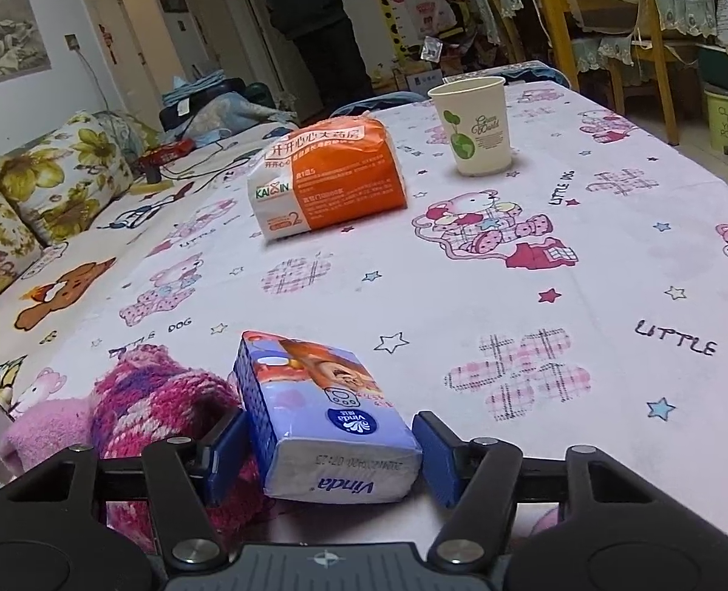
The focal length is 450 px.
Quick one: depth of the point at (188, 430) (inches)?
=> About 5.1 inches.
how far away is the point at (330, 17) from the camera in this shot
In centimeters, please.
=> Close to 185.1 centimeters.
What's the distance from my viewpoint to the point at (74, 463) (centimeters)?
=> Its depth is about 7.0 centimeters.
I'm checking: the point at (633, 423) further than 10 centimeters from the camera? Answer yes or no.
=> Yes
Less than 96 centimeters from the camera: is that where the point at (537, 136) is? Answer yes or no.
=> Yes
